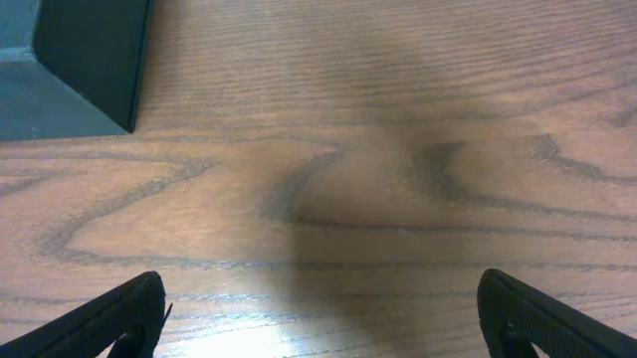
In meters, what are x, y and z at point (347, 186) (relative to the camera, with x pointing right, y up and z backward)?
(0.020, -0.006, -0.201)

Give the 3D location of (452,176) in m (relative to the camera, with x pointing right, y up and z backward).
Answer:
(0.085, 0.001, -0.199)

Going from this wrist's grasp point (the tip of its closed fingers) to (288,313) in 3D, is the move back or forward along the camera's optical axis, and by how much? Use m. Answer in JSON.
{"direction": "forward", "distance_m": 0.085}

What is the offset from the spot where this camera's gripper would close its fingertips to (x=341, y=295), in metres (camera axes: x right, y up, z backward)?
(0.015, -0.032, -0.087)

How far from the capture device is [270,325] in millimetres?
179

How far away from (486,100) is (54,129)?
0.28 meters

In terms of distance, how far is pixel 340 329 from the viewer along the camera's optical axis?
176 millimetres

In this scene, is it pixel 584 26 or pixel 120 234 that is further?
pixel 584 26

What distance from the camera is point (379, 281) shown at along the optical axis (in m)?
0.18

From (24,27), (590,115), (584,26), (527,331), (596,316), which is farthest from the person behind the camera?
(584,26)

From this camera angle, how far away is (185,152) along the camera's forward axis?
21.3 centimetres

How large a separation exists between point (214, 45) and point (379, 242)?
0.18m

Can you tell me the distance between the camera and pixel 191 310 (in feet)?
0.60

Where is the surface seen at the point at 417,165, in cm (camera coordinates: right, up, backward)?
(6.4, 0.8, -20.3)

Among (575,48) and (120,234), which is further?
(575,48)

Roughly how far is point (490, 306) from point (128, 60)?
254 mm

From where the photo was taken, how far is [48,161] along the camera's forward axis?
0.21 meters

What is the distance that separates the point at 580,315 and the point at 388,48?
205 millimetres

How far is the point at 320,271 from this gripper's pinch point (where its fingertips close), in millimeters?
94

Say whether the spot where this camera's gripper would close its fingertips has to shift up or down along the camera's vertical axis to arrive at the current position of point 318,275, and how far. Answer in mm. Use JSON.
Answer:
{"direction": "down", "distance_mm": 22}

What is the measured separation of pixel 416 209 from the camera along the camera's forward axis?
7.65 inches

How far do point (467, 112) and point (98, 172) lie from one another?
0.808 feet

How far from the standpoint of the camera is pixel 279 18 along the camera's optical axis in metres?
0.24

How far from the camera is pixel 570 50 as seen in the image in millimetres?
222

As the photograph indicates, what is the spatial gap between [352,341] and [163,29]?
254 millimetres

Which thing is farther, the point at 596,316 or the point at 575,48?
the point at 575,48

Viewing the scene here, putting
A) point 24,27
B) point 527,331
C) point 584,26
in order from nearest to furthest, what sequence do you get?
point 527,331 → point 24,27 → point 584,26
